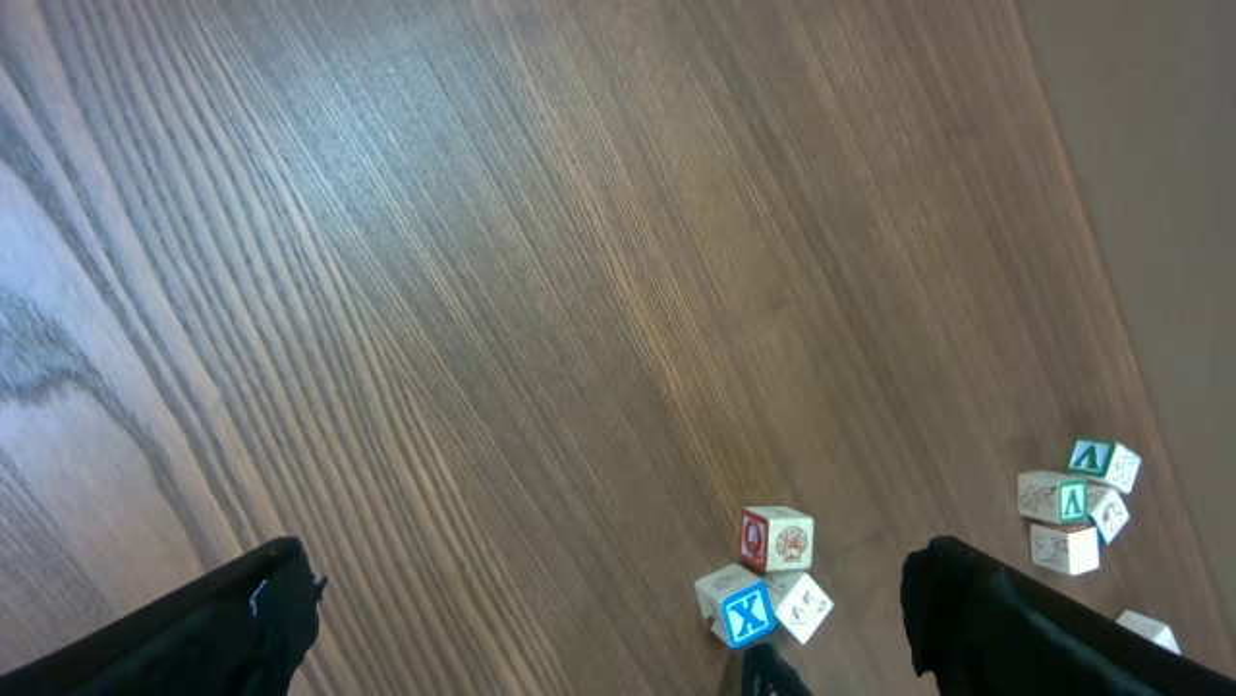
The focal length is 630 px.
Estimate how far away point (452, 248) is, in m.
0.32
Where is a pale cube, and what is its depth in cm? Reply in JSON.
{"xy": [1063, 544], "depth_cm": 43.9}
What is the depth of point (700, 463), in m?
0.37
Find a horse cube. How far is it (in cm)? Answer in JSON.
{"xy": [730, 590], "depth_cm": 34.4}
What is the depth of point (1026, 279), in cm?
46.3
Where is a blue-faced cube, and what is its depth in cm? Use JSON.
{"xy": [1105, 461], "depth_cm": 45.3}
